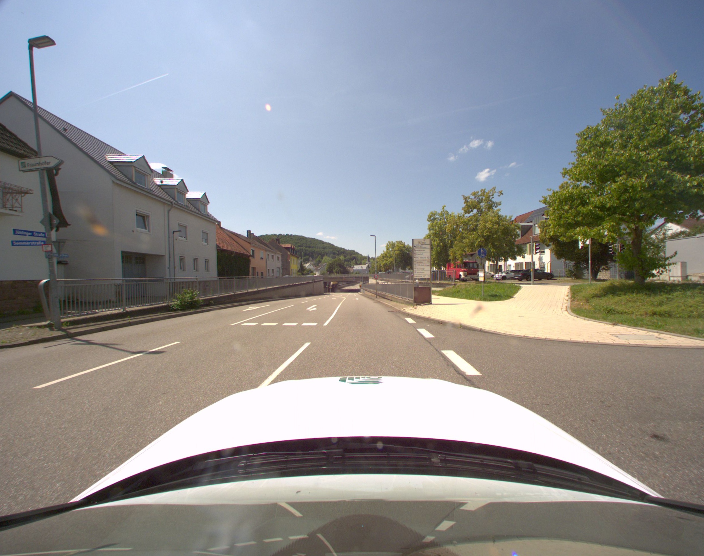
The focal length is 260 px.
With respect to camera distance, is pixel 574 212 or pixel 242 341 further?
pixel 574 212

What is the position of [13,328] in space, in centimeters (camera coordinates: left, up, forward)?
(1085, -162, 833)

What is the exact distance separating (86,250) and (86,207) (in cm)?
261

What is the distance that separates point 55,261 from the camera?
42.7 feet

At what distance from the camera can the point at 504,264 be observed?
4758 cm

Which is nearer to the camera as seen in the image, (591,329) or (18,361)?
(18,361)

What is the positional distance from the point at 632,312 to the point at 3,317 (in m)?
23.2

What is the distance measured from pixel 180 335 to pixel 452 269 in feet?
92.9

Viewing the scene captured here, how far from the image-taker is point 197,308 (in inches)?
578

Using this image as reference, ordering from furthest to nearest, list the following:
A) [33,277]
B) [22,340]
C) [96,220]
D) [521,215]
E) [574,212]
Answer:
[521,215]
[96,220]
[33,277]
[574,212]
[22,340]

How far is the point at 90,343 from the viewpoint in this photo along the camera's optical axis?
6.62 m

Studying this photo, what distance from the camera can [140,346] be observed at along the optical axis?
6.34 metres

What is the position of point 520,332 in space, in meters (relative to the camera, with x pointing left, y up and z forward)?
(-4.51, -1.53, 7.25)

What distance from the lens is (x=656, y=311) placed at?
7536 millimetres

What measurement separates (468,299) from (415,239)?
210 inches

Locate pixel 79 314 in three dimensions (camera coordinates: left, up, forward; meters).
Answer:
(9.31, -1.25, 8.85)

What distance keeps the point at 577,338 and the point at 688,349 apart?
1641 millimetres

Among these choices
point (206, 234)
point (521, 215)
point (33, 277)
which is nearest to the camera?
point (33, 277)

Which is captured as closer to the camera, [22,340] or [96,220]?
[22,340]

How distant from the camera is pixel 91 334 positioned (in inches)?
314

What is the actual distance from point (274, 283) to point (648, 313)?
97.0 ft

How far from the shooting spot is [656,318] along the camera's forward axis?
7.04 m

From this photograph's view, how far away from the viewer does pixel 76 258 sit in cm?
1614
